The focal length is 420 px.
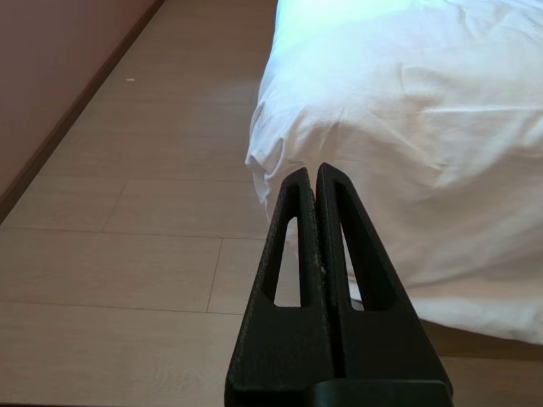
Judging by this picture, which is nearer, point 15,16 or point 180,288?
point 180,288

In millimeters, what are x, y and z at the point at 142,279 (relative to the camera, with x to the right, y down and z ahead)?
(-280, 166, 905)

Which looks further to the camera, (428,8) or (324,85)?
(428,8)

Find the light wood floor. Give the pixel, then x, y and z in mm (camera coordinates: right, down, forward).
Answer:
[122,219], at (-369, 39, 1032)

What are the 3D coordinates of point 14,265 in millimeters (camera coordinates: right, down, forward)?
(-584, 142, 944)

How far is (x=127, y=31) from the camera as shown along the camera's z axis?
67.80 inches

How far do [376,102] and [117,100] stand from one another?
1.240m

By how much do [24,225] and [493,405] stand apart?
1.080 metres

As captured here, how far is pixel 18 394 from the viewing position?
750mm

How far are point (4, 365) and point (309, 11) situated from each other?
32.31 inches

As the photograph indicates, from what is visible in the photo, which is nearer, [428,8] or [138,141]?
[428,8]

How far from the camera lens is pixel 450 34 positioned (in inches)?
16.34

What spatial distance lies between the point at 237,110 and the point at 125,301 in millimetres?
722

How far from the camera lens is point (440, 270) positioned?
0.457m

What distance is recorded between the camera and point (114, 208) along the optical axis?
41.63 inches

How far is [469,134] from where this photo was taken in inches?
14.84

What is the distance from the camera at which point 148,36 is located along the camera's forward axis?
5.809 feet

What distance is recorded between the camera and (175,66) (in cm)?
157.1
